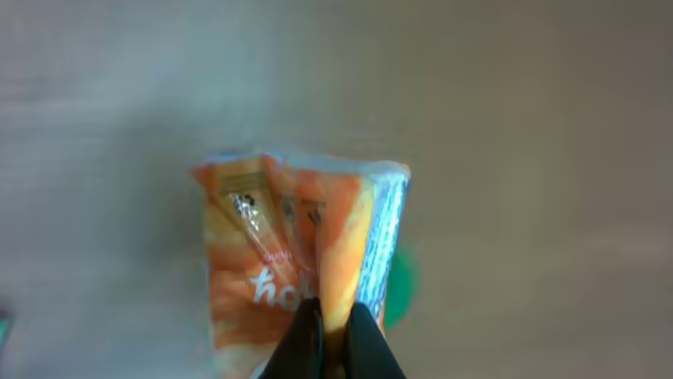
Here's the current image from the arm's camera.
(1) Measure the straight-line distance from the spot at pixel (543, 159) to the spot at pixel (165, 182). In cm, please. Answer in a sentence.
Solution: The segment joining the spot at pixel (543, 159) and the spot at pixel (165, 182) has a length of 39.9 cm.
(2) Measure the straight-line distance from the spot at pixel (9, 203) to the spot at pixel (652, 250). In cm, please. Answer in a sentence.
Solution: The segment joining the spot at pixel (9, 203) and the spot at pixel (652, 250) has a length of 70.4 cm.
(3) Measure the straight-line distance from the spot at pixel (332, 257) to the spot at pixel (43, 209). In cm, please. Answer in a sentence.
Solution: The segment joining the spot at pixel (332, 257) and the spot at pixel (43, 209) has a length of 27.1 cm.
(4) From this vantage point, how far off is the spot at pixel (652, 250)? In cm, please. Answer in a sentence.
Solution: The distance from the camera to the spot at pixel (652, 250) is 53.6 cm.
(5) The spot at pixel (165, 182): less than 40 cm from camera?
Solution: yes
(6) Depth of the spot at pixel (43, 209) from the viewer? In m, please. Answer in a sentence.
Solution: The spot at pixel (43, 209) has a depth from the camera of 0.271 m.
